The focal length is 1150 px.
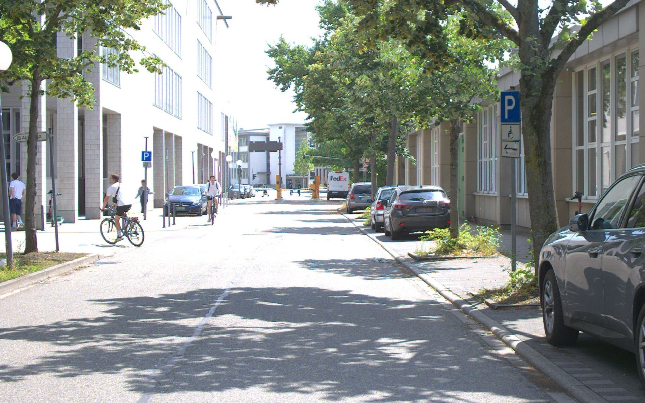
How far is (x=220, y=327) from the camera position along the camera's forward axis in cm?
1228

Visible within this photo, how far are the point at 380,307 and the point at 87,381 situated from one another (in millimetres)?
6154

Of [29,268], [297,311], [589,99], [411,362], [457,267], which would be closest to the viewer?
[411,362]

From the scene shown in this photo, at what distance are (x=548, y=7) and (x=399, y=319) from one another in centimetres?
453

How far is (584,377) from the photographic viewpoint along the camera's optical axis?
9.08m

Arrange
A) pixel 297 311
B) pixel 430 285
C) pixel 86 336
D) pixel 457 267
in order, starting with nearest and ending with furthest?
1. pixel 86 336
2. pixel 297 311
3. pixel 430 285
4. pixel 457 267

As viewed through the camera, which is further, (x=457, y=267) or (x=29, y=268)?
(x=457, y=267)

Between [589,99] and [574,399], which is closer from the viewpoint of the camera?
[574,399]

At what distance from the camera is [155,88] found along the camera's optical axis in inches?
2433

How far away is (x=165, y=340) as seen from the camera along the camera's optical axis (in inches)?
452

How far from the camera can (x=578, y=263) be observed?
994 centimetres

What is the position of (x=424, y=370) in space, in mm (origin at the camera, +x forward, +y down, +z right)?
(9592, 1435, 871)

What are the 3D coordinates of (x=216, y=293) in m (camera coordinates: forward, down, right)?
(16.22, 1.35, -1.47)

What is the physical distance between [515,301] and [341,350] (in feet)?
13.1

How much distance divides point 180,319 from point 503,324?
11.9 feet

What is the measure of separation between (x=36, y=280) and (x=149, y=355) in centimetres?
872

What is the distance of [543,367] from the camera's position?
9667 mm

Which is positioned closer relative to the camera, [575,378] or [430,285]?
[575,378]

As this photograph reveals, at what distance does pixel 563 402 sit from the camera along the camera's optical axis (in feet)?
27.1

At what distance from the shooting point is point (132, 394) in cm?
837

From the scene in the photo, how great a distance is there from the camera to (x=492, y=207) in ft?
134

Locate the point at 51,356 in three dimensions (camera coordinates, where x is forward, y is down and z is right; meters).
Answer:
(10.30, 1.41, -2.40)

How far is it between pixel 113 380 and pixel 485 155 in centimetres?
3478
